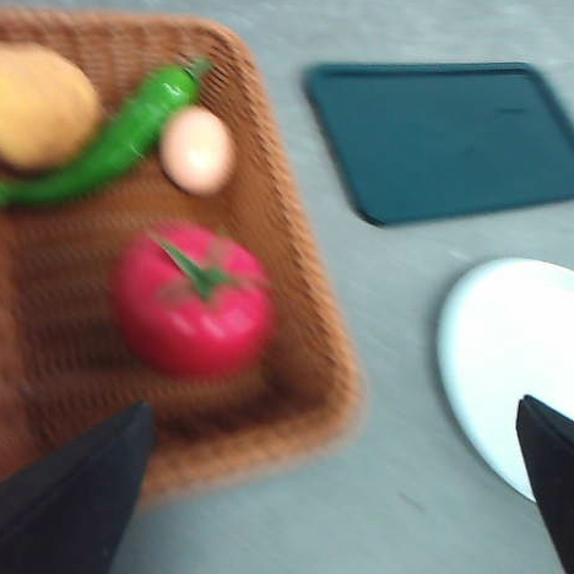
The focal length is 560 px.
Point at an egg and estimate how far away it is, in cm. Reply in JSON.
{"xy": [196, 149], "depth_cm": 35.8}
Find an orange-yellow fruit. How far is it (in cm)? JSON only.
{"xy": [23, 104], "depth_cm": 30.0}
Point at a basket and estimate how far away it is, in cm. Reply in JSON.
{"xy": [291, 232], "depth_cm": 33.2}
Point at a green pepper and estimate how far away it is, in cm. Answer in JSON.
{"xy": [106, 145], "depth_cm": 35.4}
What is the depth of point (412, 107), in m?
0.508
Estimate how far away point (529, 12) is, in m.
0.649
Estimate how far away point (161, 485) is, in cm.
25.0
